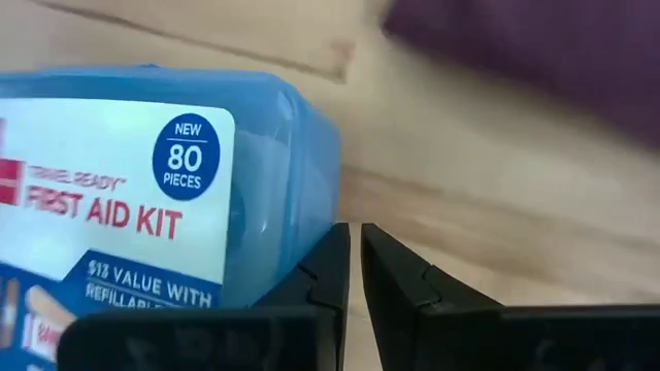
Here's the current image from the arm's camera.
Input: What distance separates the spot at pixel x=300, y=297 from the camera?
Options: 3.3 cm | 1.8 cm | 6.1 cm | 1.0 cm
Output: 6.1 cm
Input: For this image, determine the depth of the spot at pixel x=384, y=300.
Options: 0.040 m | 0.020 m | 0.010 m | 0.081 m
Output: 0.081 m
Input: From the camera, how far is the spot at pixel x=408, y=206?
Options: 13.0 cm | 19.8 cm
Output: 13.0 cm
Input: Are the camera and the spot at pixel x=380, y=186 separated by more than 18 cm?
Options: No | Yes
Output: No
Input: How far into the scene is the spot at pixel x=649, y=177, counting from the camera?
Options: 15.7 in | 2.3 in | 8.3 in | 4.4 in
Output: 4.4 in
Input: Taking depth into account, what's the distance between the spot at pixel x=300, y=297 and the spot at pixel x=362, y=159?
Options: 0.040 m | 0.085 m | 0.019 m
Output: 0.085 m
